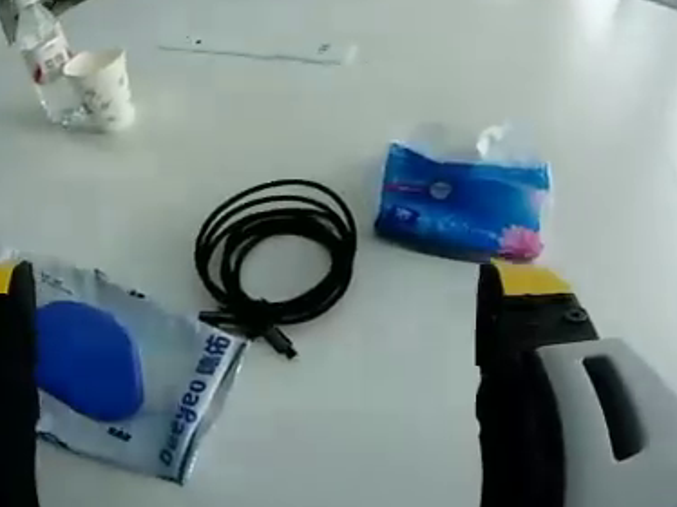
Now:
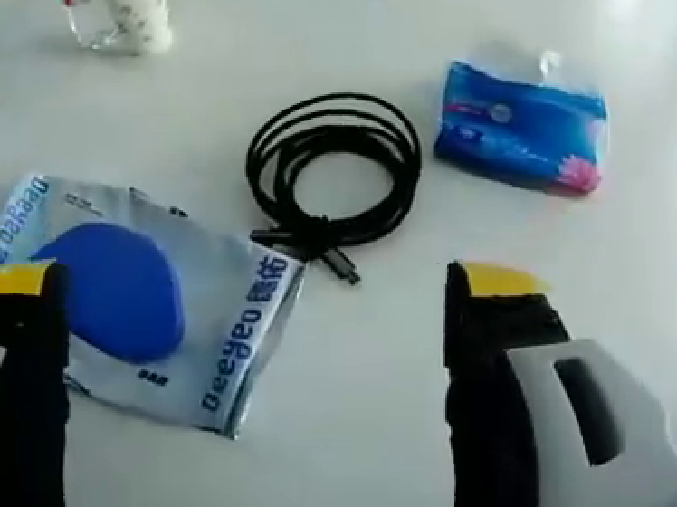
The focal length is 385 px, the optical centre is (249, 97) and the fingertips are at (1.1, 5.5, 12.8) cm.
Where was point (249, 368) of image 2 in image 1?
[196, 429]
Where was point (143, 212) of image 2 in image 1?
[107, 293]
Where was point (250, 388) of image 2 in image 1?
[197, 446]
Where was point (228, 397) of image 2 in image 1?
[179, 452]
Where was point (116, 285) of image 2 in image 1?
[85, 355]
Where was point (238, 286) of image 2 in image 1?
[187, 360]
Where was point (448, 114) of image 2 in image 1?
[387, 194]
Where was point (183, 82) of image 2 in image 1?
[144, 162]
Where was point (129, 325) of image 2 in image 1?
[96, 387]
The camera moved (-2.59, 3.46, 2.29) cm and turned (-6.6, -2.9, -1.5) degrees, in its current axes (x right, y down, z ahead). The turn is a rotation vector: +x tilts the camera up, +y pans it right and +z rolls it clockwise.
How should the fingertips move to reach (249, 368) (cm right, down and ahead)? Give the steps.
In image 1: (196, 429)
Lens distortion: too large to triangulate
Estimated depth ≈ 14.6 cm
Right of the camera ≈ 0.0 cm
Down from the camera ≈ 12.6 cm
Offset = (right, down, depth) − fingertips = (0.0, 12.6, 14.6) − (1.1, 5.5, 12.8) = (-1.1, 7.1, 1.8) cm
Between the fingers? no
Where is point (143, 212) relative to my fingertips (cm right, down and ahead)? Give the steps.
In image 1: (107, 293)
Lens distortion: too large to triangulate
Estimated depth ≈ 23.2 cm
Right of the camera ≈ -6.8 cm
Down from the camera ≈ 7.4 cm
Offset = (right, down, depth) − fingertips = (-6.8, 7.4, 23.2) − (1.1, 5.5, 12.8) = (-7.9, 1.9, 10.4) cm
Between the fingers? no
